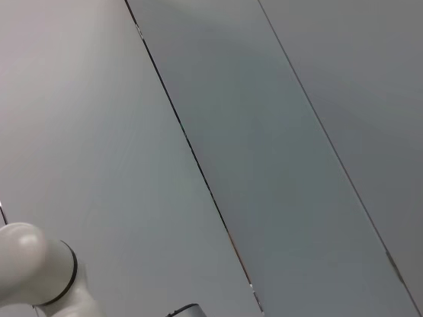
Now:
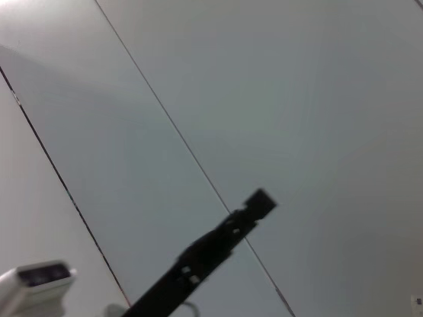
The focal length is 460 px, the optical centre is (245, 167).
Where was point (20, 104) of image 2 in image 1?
[143, 38]
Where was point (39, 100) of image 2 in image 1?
[160, 35]
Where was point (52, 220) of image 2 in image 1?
[167, 154]
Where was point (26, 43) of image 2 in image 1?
out of view
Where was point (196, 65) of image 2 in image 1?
[323, 1]
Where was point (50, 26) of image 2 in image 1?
out of view
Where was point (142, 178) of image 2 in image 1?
[254, 121]
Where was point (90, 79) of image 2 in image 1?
[210, 15]
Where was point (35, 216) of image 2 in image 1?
[152, 149]
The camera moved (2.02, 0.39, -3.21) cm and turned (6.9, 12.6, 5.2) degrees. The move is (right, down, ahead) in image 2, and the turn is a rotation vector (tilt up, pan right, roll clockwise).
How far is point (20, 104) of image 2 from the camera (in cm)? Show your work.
In image 1: (143, 38)
Lens distortion: small
Corrected for the turn = (143, 38) rotated by (-6.9, -12.6, -5.2) degrees = (24, 103)
Parallax in x = 24 - 20 = 4 px, too small to triangulate
Estimated depth ≈ 108.5 cm
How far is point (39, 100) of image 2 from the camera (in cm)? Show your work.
In image 1: (160, 35)
Lens distortion: small
Corrected for the turn = (160, 35) rotated by (-6.9, -12.6, -5.2) degrees = (43, 100)
Parallax in x = 43 - 39 = 4 px, too small to triangulate
Estimated depth ≈ 102.7 cm
